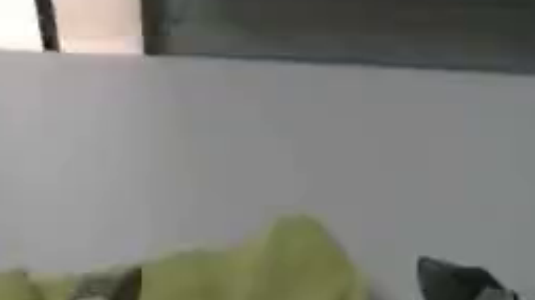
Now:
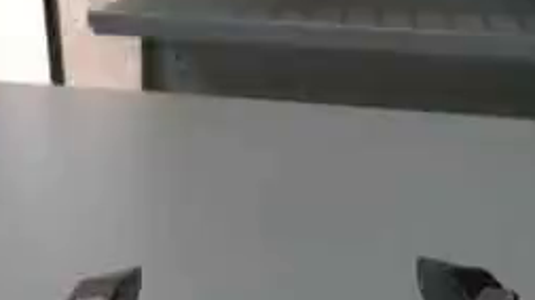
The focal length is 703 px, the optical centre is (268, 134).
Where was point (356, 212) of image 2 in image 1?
out of view
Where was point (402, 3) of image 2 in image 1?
out of view
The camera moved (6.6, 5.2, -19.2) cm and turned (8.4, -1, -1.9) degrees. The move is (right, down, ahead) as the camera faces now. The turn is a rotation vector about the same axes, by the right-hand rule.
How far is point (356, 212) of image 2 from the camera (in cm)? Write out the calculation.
Same point in image 1: out of view, so can't triangulate
Depth ≈ 42.0 cm
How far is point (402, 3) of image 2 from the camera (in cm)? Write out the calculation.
Same point in image 1: out of view, so can't triangulate
Depth ≈ 124.7 cm
